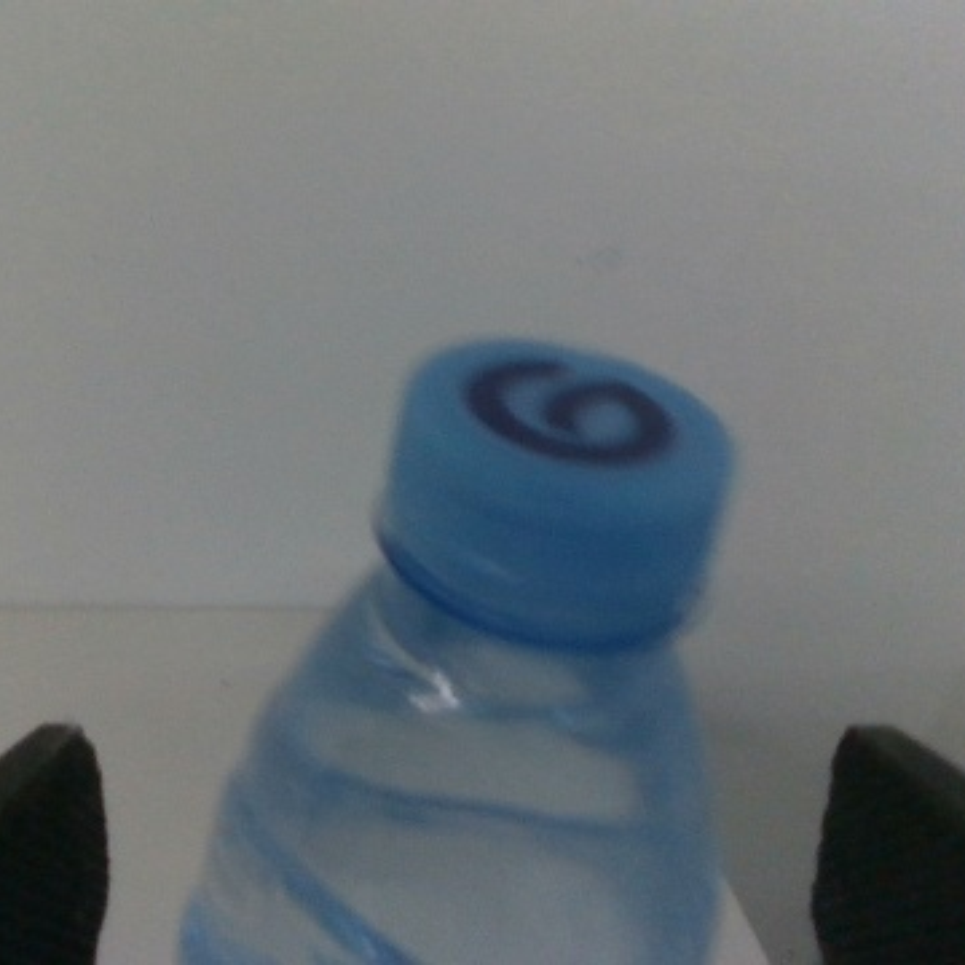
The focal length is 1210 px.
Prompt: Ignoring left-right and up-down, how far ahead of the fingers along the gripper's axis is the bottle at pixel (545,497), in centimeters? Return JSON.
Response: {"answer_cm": 21.9}

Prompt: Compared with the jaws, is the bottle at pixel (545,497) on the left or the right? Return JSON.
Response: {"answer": "right"}

